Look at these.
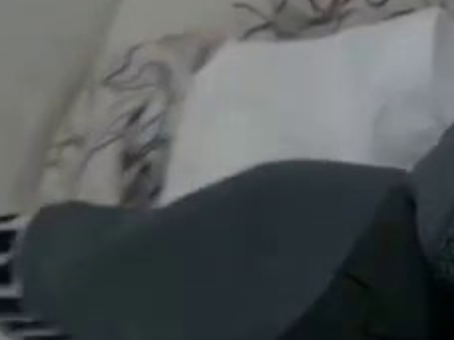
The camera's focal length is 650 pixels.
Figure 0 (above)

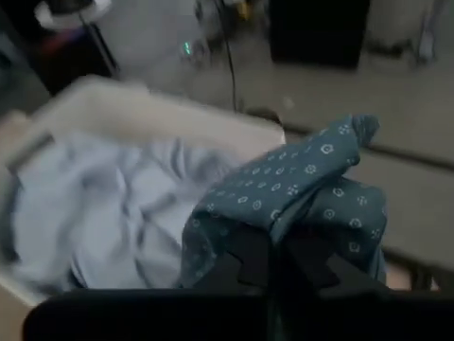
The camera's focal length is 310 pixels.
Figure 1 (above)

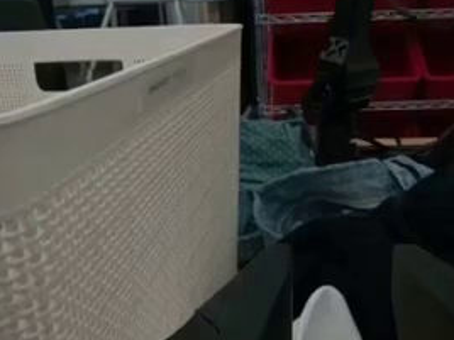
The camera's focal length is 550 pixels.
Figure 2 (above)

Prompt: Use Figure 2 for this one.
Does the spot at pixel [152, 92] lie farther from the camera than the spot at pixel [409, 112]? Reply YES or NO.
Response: NO.

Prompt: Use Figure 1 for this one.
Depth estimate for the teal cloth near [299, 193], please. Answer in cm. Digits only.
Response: 9.3

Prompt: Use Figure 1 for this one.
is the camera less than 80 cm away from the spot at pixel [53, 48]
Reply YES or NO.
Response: NO.

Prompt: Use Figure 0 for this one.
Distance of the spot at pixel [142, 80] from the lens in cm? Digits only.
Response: 28.5

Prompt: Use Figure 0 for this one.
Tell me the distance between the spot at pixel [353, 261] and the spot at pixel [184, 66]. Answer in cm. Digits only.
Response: 20.8

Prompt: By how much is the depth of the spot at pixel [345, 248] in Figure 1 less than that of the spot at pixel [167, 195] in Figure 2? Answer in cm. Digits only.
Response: 16.9

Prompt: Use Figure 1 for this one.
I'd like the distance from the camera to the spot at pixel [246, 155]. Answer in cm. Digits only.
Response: 44.5

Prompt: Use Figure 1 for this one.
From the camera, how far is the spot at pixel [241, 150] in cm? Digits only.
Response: 44.4

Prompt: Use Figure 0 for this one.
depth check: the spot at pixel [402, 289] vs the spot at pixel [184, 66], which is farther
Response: spot at pixel [184, 66]

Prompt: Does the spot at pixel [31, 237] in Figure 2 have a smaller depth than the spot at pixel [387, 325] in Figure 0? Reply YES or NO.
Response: NO.

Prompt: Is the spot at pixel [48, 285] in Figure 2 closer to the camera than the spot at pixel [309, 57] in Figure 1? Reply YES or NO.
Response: YES.

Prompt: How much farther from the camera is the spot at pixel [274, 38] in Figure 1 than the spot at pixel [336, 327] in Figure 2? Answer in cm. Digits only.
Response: 191.7

